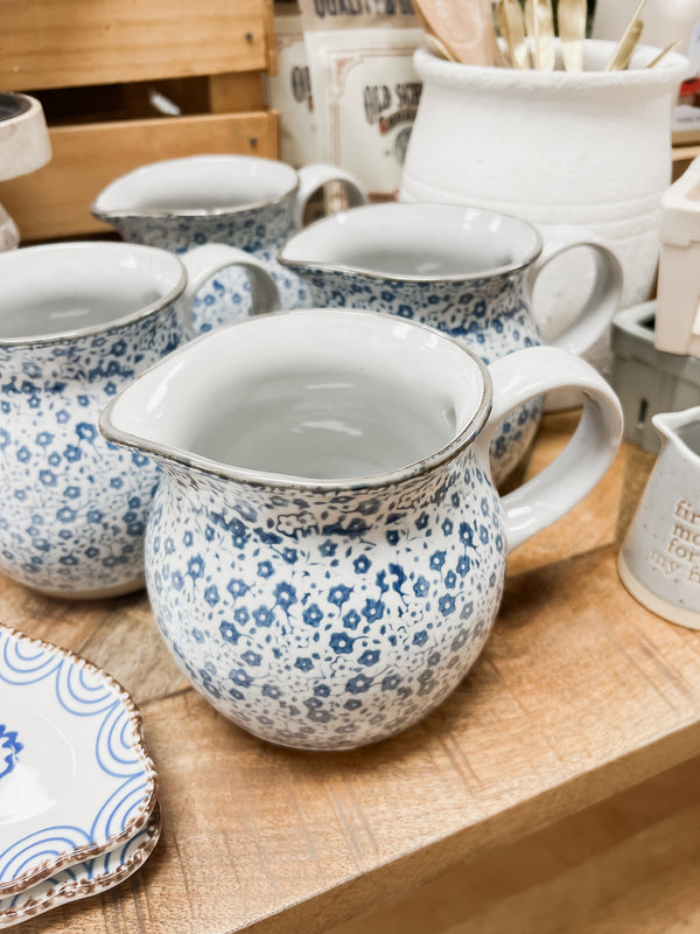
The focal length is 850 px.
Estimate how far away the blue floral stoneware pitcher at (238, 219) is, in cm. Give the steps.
Edge pixels: (122, 240), (355, 179)
True span ≈ 19.0 cm
Apparent span = √((355 − 122)² + (240 − 179)²) = 241 px
Distance = focal length × true span ÷ apparent span = 850 × 19.0 ÷ 241 = 67.0 cm
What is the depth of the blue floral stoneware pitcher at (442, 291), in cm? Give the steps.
Edge pixels: (301, 230), (527, 452)
True span ≈ 21.4 cm
Apparent span = √((527 − 301)² + (452 − 230)²) = 317 px
Distance = focal length × true span ÷ apparent span = 850 × 21.4 ÷ 317 = 57.4 cm
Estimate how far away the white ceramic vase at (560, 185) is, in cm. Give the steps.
Edge pixels: (545, 72), (545, 337)
True span ≈ 19.8 cm
Apparent span = 337 − 72 = 265 px
Distance = focal length × true span ÷ apparent span = 850 × 19.8 ÷ 265 = 63.5 cm
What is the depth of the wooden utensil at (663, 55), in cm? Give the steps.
Edge pixels: (647, 68), (676, 41)
True span ≈ 3.1 cm
Apparent span = √((676 − 647)² + (68 − 41)²) = 40 px
Distance = focal length × true span ÷ apparent span = 850 × 3.1 ÷ 40 = 65.9 cm
